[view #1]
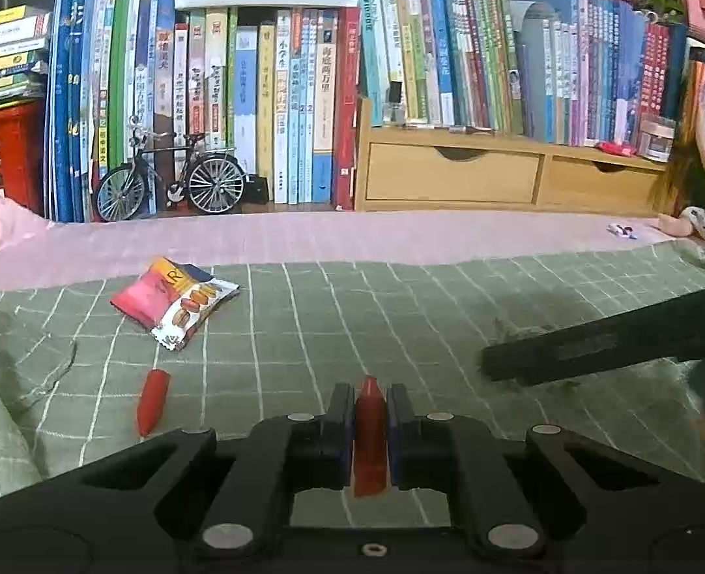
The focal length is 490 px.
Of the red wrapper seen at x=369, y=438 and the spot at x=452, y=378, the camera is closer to the red wrapper seen at x=369, y=438.
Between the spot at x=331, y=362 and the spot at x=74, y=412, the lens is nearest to the spot at x=74, y=412.
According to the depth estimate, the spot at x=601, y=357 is 0.174 m from the camera.
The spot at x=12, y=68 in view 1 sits 0.371 m from the camera.
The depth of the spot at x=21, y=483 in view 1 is 0.161 m.
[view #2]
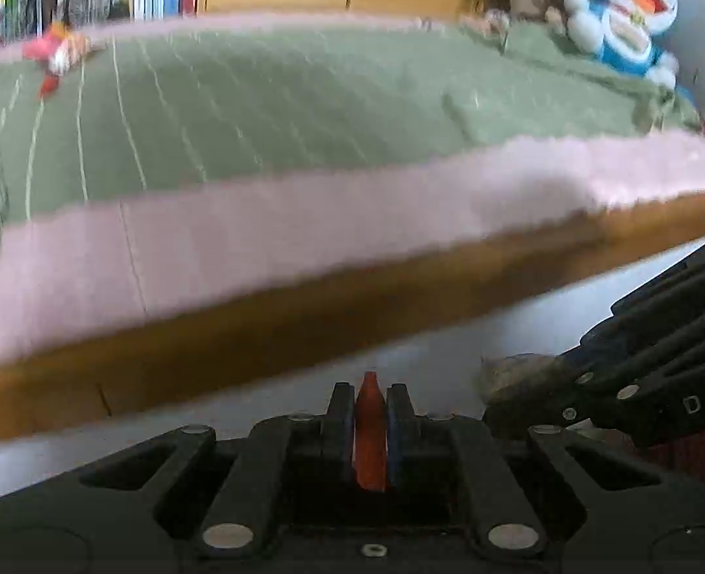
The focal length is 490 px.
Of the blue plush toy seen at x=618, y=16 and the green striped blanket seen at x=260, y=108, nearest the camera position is the green striped blanket.
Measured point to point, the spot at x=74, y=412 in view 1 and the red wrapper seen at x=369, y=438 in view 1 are 0.185 m apart.
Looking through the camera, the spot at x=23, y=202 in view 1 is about 0.429 m away.
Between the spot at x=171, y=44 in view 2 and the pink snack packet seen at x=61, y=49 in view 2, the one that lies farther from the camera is the spot at x=171, y=44 in view 2.
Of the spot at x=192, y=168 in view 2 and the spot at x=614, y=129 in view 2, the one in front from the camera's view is the spot at x=192, y=168 in view 2.
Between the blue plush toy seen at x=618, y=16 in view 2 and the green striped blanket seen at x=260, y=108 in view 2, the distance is 0.600 m.
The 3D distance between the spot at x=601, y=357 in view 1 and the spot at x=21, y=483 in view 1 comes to 0.248 m.
